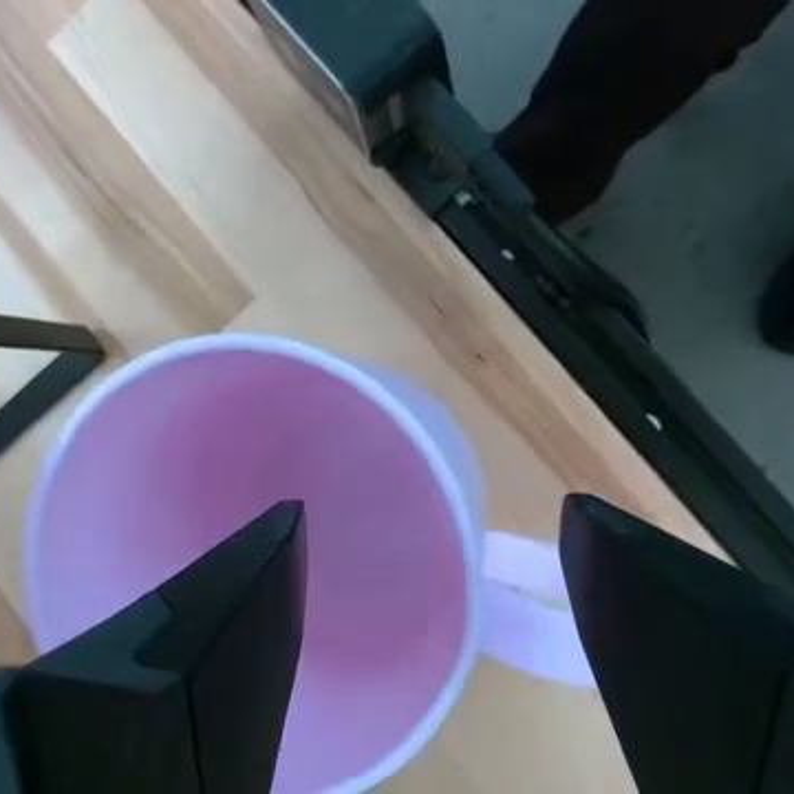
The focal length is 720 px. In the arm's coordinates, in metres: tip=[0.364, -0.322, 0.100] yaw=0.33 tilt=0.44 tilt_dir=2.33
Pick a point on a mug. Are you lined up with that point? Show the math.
Mug: pixel (237, 422)
Spot straight below the gripper: (436, 522)
Error right in the picture ~ -0.053 m
Error up in the picture ~ 0.018 m
Picture right, in the arm's axes = (cos(yaw), sin(yaw)) = (cos(0.33), sin(0.33)) = (0.946, 0.324)
Picture up, in the arm's axes = (-sin(yaw), cos(yaw)) = (-0.324, 0.946)
Move = error right * picture right + error up * picture up = -0.053 * (0.946, 0.324) + 0.018 * (-0.324, 0.946) = (-0.056, 0.000) m
Target = tip + move = (0.364, -0.322) + (-0.056, 0.000) = (0.308, -0.322) m
Length of the move = sqrt((-0.056)**2 + 0.000**2) = 0.056 m
Lined up (within 0.02 m)? 0.056 >= 0.02, so no
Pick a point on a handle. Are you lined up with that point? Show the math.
Handle: pixel (530, 640)
Spot straight below the gripper: (436, 522)
Error right in the picture ~ 0.016 m
Error up in the picture ~ -0.022 m
Picture right, in the arm's axes = (cos(yaw), sin(yaw)) = (cos(0.33), sin(0.33)) = (0.946, 0.324)
Picture up, in the arm's axes = (-sin(yaw), cos(yaw)) = (-0.324, 0.946)
Move = error right * picture right + error up * picture up = 0.016 * (0.946, 0.324) + (-0.022) * (-0.324, 0.946) = (0.022, -0.016) m
Target = tip + move = (0.364, -0.322) + (0.022, -0.016) = (0.386, -0.338) m
Length of the move = sqrt(0.022**2 + (-0.016)**2) = 0.027 m
Lined up (within 0.02 m)? 0.027 >= 0.02, so no
